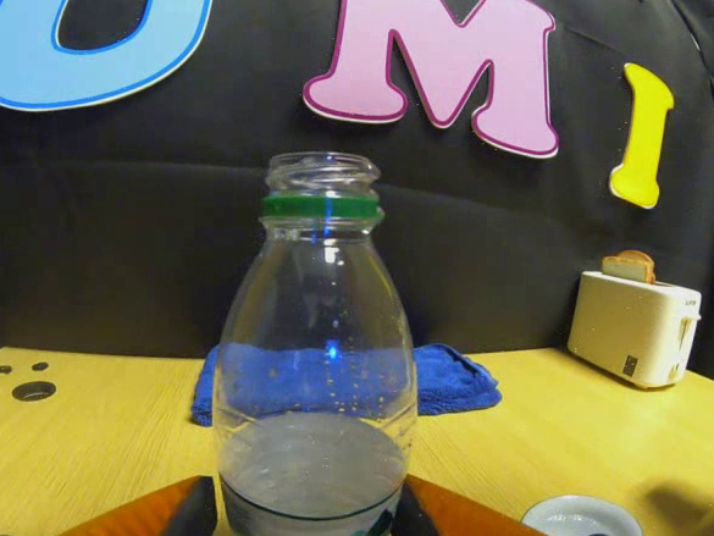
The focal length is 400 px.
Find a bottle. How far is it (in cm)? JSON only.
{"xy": [316, 364], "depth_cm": 9.8}
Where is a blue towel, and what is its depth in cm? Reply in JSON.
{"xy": [457, 385], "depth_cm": 40.8}
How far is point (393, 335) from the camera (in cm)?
10.4
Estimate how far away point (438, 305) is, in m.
0.499
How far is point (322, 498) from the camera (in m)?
0.100
